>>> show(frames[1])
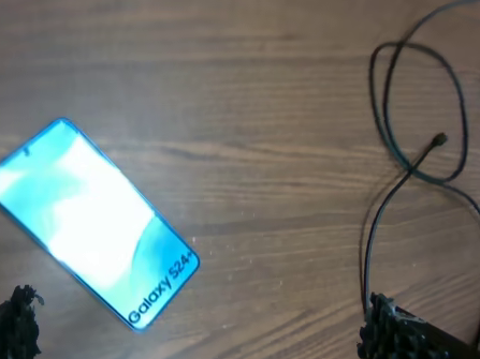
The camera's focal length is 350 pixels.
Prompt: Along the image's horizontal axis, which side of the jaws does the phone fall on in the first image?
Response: left

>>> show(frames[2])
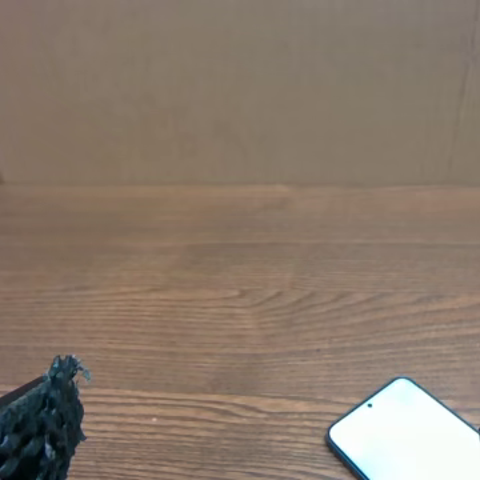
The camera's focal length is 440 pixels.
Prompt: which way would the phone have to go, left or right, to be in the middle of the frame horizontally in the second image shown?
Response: left

